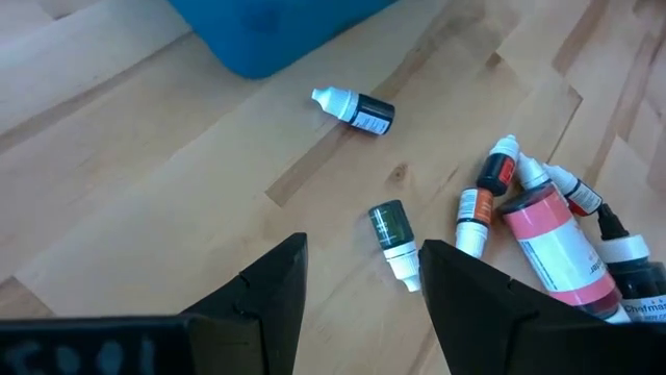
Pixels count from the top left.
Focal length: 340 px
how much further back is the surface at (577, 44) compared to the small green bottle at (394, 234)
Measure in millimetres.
143 mm
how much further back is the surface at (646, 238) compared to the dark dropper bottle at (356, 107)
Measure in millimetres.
79 mm
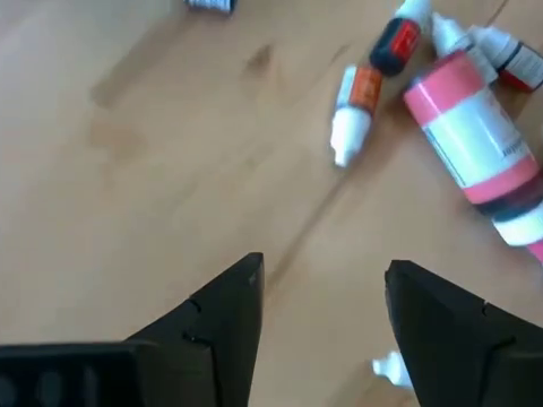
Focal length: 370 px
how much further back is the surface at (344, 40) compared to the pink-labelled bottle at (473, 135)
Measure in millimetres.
32 mm
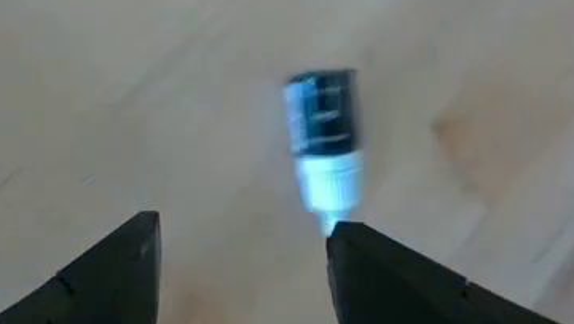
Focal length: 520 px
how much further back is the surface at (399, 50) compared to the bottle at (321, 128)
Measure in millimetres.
28 mm
